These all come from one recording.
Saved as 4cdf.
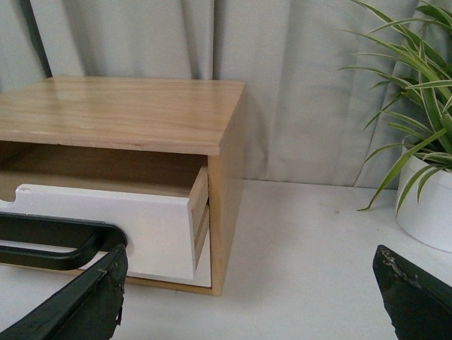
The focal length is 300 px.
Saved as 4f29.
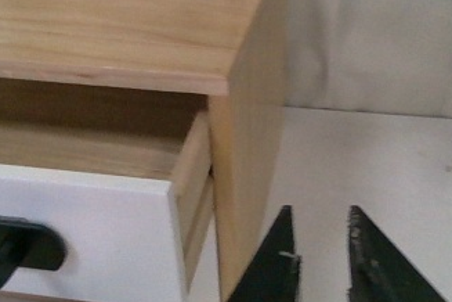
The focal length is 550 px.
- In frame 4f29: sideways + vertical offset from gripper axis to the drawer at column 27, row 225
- 11.5 cm left / 10.5 cm down
